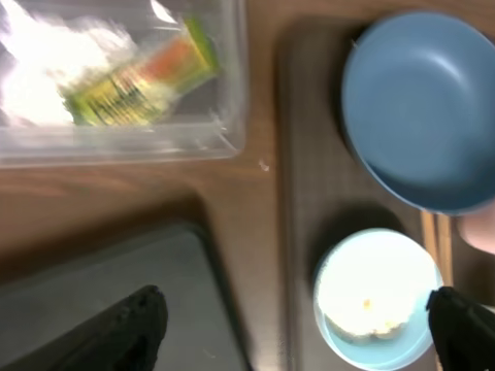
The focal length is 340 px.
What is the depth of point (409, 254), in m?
0.32
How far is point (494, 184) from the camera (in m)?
0.33
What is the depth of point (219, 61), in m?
0.32
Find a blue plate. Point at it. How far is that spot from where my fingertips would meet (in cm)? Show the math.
Where the fingertips would meet: at (292, 304), depth ~ 9.5 cm
Blue plate: at (434, 103), depth ~ 37.4 cm
Forward = object depth - fingertip depth = 37.4 - 9.5 = 27.9 cm
Right of the fingertips ~ 15.6 cm
Down from the fingertips ~ -12.7 cm
Straight-line distance = sqrt(forward**2 + right**2 + down**2) = sqrt(27.9**2 + 15.6**2 + (-12.7)**2) = 34.4 cm
